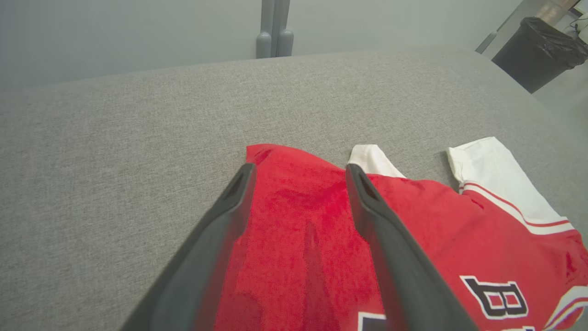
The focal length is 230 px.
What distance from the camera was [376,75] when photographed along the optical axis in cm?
33.3

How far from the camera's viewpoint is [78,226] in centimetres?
15.7

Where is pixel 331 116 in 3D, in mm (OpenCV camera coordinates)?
(45, -48, 262)

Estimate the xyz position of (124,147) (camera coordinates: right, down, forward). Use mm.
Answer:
(-151, -9, 197)

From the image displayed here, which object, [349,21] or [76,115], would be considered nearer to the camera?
[76,115]

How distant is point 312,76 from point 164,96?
7.30 inches

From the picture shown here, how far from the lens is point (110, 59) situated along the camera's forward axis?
470mm

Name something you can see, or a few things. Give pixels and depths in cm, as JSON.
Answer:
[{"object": "red cloth", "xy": [312, 216], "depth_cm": 16.1}]

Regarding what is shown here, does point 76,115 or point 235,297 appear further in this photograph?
point 76,115

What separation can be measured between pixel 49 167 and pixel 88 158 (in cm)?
2.9

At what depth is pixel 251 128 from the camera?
0.232 meters

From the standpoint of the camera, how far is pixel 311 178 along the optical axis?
0.160 metres

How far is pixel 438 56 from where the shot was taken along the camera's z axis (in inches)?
16.48

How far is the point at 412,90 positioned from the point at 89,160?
387mm

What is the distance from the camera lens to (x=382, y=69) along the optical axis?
0.349 meters

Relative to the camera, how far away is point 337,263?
14.5cm

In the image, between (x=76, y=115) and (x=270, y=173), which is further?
(x=76, y=115)
